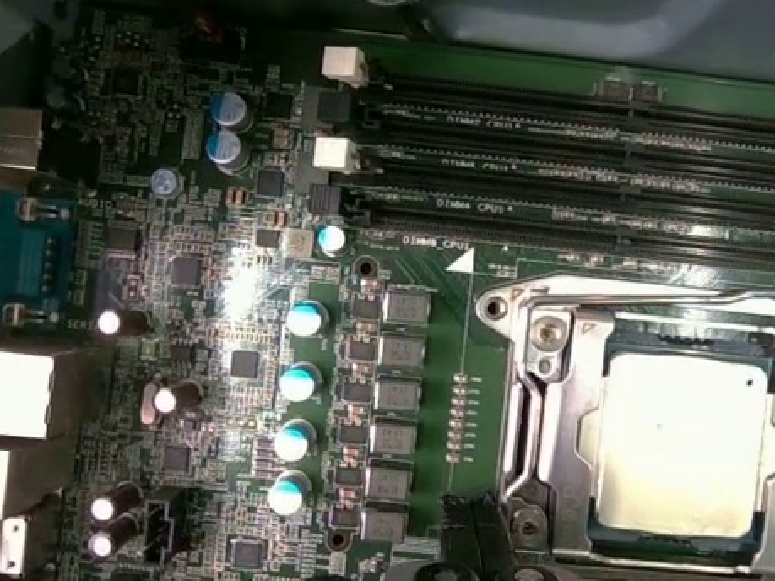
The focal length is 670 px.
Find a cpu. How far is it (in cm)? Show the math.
Position in the image: (686, 443)
Endpoints: (661, 534), (686, 355)
Apparent size = √((686 - 661)² + (534 - 355)²) = 181 px
True size ≈ 4.3 cm
Depth = focal length · true size / apparent size = 670 · 4.3 / 181 = 15.9 cm
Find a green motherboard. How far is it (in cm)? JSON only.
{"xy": [173, 272], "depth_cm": 16.3}
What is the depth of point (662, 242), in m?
0.165
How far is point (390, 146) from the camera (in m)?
0.163
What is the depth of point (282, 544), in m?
0.164
